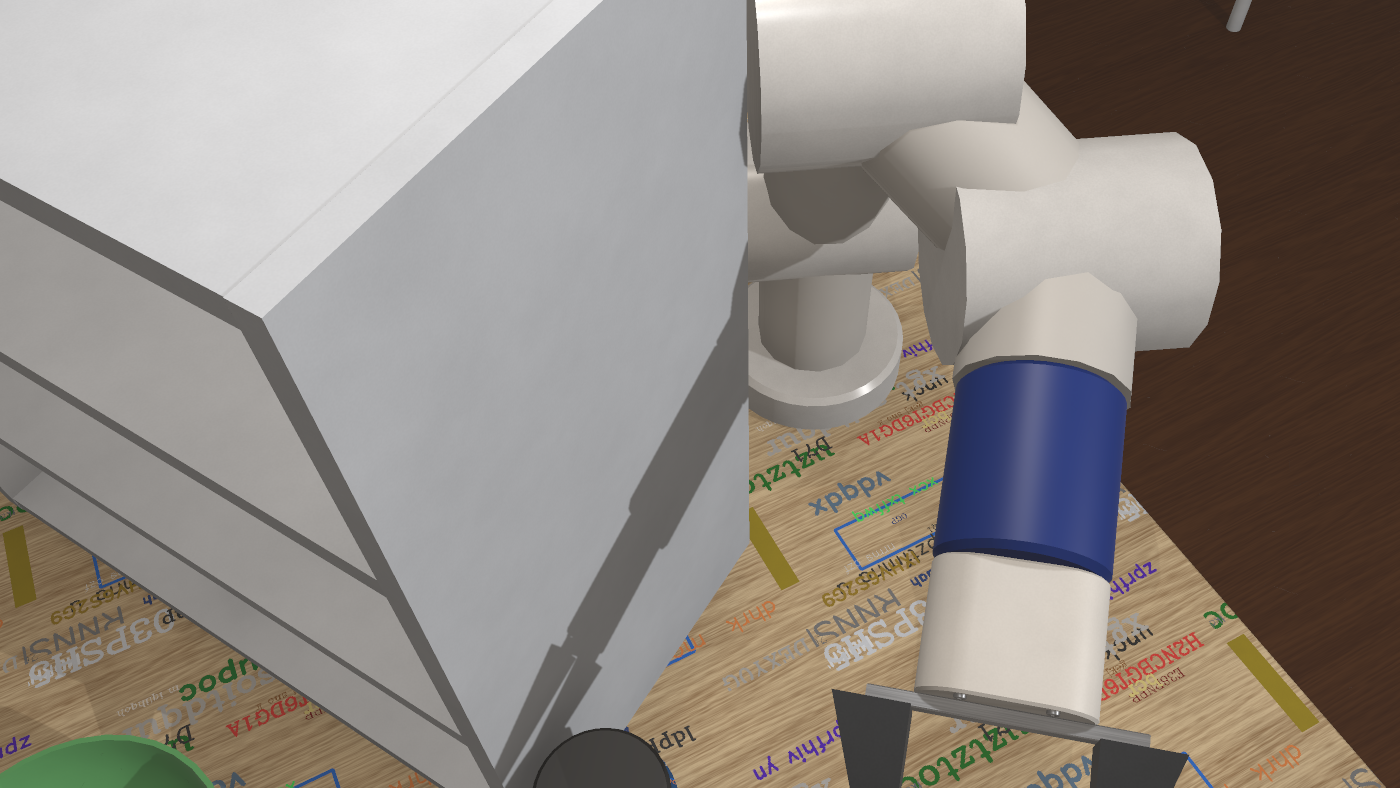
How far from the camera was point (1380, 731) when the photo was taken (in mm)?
1513

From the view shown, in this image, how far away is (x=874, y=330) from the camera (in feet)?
2.70

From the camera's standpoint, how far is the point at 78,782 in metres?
0.65

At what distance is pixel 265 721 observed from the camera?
70.5cm

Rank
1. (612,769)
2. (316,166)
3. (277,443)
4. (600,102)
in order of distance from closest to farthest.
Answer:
1. (316,166)
2. (600,102)
3. (277,443)
4. (612,769)

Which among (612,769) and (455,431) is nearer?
(455,431)

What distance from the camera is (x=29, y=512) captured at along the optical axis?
31.32 inches

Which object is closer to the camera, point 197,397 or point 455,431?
point 455,431

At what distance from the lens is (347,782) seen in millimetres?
681

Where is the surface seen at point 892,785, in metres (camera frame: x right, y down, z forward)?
(0.072, 0.147, 0.443)

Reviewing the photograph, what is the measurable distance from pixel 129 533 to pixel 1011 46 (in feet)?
2.05

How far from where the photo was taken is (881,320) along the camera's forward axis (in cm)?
82.7

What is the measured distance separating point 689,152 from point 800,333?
0.34 metres

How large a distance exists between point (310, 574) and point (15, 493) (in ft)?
1.12

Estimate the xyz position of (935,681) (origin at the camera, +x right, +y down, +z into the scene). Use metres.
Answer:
(0.089, 0.109, 0.447)

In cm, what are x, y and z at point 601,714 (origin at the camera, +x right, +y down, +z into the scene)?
(-5.4, 17.5, 64.4)

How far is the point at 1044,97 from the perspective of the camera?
2.27 meters

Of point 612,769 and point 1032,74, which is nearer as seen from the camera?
point 612,769

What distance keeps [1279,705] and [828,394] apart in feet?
1.07

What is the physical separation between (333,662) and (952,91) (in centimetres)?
49.2

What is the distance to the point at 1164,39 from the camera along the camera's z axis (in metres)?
2.36

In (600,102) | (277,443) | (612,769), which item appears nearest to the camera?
(600,102)

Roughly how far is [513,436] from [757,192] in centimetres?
30.2
